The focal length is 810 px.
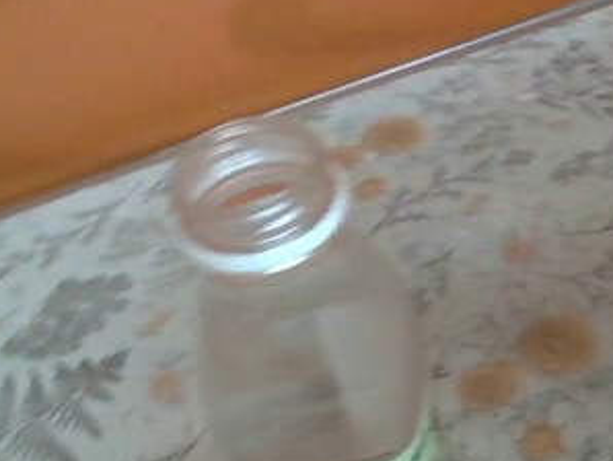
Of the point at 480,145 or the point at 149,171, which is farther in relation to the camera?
the point at 149,171

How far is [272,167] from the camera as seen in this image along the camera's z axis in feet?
0.618

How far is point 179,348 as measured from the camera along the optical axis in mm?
426

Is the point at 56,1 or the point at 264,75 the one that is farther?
the point at 264,75

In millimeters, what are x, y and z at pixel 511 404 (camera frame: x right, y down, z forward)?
(92, 78, 350)

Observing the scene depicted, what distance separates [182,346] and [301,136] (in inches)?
10.02

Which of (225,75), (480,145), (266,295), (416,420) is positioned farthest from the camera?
(225,75)

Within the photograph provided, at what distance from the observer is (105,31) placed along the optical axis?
0.549m

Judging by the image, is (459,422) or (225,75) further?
(225,75)

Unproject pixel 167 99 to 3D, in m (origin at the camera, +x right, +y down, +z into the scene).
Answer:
(-0.093, -0.090, 0.586)

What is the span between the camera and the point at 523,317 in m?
0.385

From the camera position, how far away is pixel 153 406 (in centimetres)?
40.2

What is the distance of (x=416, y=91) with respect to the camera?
21.81 inches

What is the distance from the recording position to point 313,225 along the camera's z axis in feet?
0.600

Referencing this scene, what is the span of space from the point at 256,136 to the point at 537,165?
312 mm

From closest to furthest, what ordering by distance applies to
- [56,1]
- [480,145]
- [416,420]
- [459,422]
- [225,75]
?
1. [416,420]
2. [459,422]
3. [480,145]
4. [56,1]
5. [225,75]

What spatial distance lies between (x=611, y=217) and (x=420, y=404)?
24.8 cm

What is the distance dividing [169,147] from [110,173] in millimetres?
57

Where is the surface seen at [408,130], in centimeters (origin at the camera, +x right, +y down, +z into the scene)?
(6.7, -6.5, 52.3)

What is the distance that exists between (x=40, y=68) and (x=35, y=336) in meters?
0.186

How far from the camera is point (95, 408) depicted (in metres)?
0.409

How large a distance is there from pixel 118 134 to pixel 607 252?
0.349 m

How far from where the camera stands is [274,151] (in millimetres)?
191
